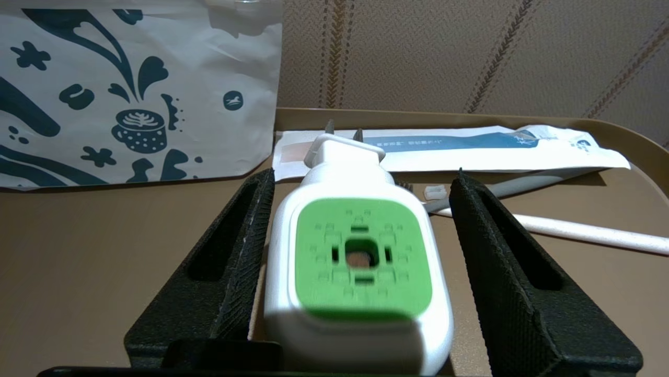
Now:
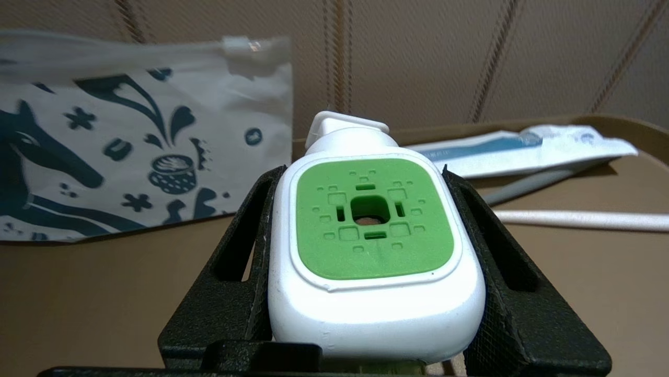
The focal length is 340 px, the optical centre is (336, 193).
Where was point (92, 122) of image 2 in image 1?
[46, 63]
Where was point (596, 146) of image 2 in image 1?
[590, 154]
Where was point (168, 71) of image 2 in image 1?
[139, 14]
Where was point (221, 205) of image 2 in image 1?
[193, 170]
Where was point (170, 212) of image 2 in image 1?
[136, 171]
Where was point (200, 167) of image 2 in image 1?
[172, 127]
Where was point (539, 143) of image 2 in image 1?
[535, 144]
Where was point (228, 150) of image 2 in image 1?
[204, 112]
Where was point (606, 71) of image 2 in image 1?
[614, 74]
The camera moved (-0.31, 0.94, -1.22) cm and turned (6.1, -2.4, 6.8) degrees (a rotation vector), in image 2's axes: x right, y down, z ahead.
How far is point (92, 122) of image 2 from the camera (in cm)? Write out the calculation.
In image 1: (46, 63)
Lens distortion: small
Corrected for the turn = (46, 63) rotated by (-6.1, 2.4, -6.8) degrees = (67, 138)
Parallax in x = 67 − 92 = -25 px
Pixels from centre = 67 − 336 = -269 px
Depth = (focal length × move right − pixels from centre × move ahead) ÷ parallax = (340 × (-0.31) − (-269) × (-1.22)) ÷ (-25) = (-105.4 − 328.18) ÷ (-25) = -433.58 ÷ (-25) = 17.3 cm
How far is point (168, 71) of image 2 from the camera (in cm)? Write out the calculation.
In image 1: (139, 14)
Lens distortion: small
Corrected for the turn = (139, 14) rotated by (-6.1, 2.4, -6.8) degrees = (149, 83)
Parallax in x = 149 − 168 = -19 px
Pixels from centre = 149 − 336 = -187 px
Depth = (focal length × move right − pixels from centre × move ahead) ÷ parallax = (340 × (-0.31) − (-187) × (-1.22)) ÷ (-19) = (-105.4 − 228.14) ÷ (-19) = -333.54 ÷ (-19) = 17.6 cm
